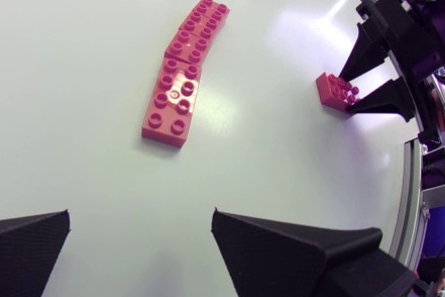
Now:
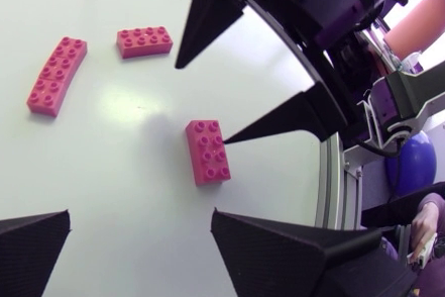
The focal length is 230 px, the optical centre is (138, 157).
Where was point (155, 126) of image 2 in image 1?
[296, 120]
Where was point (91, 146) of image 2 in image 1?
[235, 123]
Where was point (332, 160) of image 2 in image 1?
[412, 196]
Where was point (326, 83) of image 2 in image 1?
moved
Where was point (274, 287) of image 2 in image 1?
on the gripper
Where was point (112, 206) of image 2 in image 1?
[249, 198]
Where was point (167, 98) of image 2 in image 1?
[304, 93]
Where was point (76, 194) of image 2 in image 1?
[212, 175]
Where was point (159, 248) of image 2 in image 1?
hidden
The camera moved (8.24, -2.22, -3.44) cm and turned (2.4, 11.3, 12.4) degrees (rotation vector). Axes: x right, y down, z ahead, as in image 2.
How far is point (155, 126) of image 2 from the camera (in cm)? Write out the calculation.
In image 1: (296, 120)
Lens distortion: too large to triangulate
Depth by eye ≈ 23.7 cm
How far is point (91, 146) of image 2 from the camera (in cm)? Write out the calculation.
In image 1: (235, 123)
Lens distortion: too large to triangulate
Depth by eye ≈ 22.1 cm
